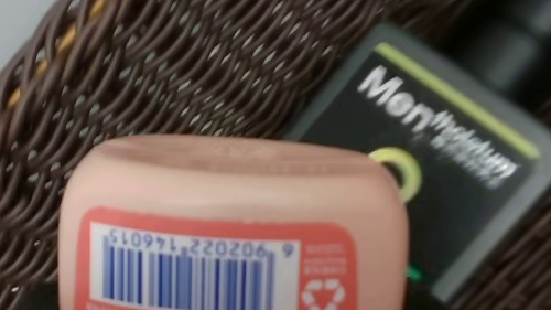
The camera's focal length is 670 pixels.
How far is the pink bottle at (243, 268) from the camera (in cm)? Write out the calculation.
Real span: about 5.2 cm
Edge pixels: (58, 268), (404, 268)
Apparent span = 404 - 58 = 346 px
Depth = focal length * real span / apparent span = 670 * 5.2 / 346 = 10.1 cm
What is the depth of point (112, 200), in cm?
9.5
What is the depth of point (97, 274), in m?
0.097
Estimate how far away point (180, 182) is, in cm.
9.4
